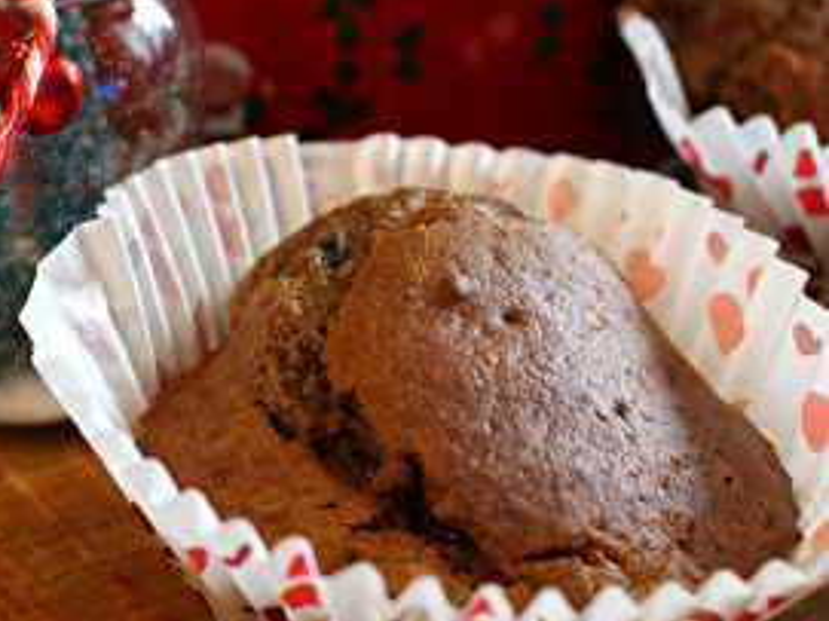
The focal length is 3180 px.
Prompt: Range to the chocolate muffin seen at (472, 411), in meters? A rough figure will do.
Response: It's 0.36 m away.

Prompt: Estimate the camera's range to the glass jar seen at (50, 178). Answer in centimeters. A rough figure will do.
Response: Estimated at 40 cm.

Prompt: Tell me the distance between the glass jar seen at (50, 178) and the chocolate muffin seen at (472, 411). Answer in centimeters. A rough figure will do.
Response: Straight line: 7 cm.

